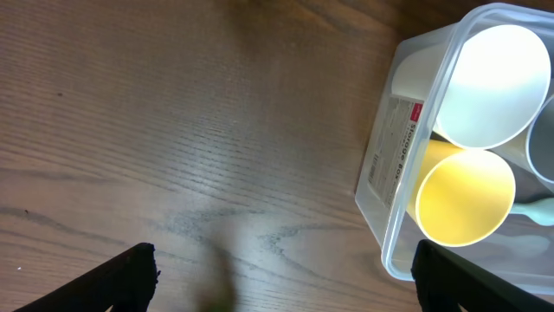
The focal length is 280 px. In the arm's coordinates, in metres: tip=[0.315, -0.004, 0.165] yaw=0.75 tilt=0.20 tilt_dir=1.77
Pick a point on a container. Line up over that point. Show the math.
Container: pixel (514, 252)
Going straight down, the gripper lands at: (258, 138)
Offset right in the picture ≈ 0.305 m
Offset up in the picture ≈ -0.142 m
Picture right, in the arm's axes = (cos(yaw), sin(yaw)) = (cos(0.75), sin(0.75)) = (0.732, 0.682)
Picture up, in the arm's axes = (-sin(yaw), cos(yaw)) = (-0.682, 0.732)
Move = offset right × picture right + offset up × picture up = 0.305 × (0.732, 0.682) + (-0.142) × (-0.682, 0.732) = (0.320, 0.104) m
Target = tip + move = (0.315, -0.004) + (0.320, 0.104) = (0.635, 0.100) m
Distance to move = √(0.320² + 0.104²) = 0.336 m
Lined up already (within 0.02 m)? 0.336 ≥ 0.02, so no
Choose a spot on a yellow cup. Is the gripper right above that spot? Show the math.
Yellow cup: pixel (464, 191)
Going straight down, the gripper lands at: (258, 138)
Offset right in the picture ≈ 0.167 m
Offset up in the picture ≈ -0.031 m
Picture right, in the arm's axes = (cos(yaw), sin(yaw)) = (cos(0.75), sin(0.75)) = (0.732, 0.682)
Picture up, in the arm's axes = (-sin(yaw), cos(yaw)) = (-0.682, 0.732)
Move = offset right × picture right + offset up × picture up = 0.167 × (0.732, 0.682) + (-0.031) × (-0.682, 0.732) = (0.143, 0.091) m
Target = tip + move = (0.315, -0.004) + (0.143, 0.091) = (0.458, 0.087) m
Distance to move = √(0.143² + 0.091²) = 0.169 m
Lined up (within 0.02 m)? 0.169 ≥ 0.02, so no
